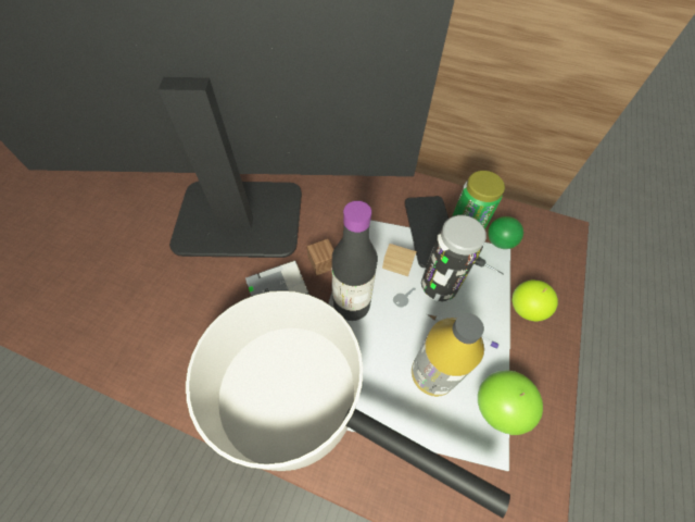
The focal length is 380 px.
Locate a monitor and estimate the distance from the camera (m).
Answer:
(222, 99), 0.481 m

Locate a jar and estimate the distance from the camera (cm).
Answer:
(480, 197), 60.3 cm

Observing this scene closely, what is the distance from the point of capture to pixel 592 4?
0.640 meters

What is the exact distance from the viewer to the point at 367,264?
466mm

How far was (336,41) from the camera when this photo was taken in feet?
1.373

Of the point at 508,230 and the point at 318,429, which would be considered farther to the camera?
the point at 508,230

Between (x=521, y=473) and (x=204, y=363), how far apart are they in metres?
0.428

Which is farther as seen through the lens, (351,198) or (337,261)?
(351,198)

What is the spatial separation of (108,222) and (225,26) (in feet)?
1.479

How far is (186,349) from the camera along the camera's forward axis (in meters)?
0.564

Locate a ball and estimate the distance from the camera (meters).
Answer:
(505, 233), 0.623 meters

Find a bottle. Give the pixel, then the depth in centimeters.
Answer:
[354,264], 45.9 centimeters

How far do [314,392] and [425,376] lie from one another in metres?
0.156

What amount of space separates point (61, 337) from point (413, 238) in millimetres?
578

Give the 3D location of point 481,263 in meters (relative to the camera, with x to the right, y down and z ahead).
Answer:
(0.225, 0.005, 0.634)

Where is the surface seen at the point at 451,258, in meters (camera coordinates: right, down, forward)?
(0.138, -0.004, 0.501)

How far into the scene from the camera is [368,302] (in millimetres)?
560

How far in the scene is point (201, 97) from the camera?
17.66 inches

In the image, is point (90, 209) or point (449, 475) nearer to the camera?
point (449, 475)

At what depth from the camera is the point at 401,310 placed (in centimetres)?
60.1

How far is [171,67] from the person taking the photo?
0.446 metres
